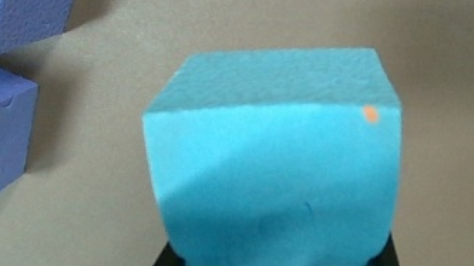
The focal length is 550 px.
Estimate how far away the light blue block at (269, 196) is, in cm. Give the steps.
Actual span ≈ 5.5 cm
Opposite edges: (157, 200), (396, 193)
Span in pixels = sqrt((396 - 157)^2 + (200 - 193)^2) = 239 px
Distance = focal length * actual span / span in pixels = 550 * 5.5 / 239 = 12.7 cm
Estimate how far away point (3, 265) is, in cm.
33.9
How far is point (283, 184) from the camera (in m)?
0.12
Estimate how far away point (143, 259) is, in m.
0.32
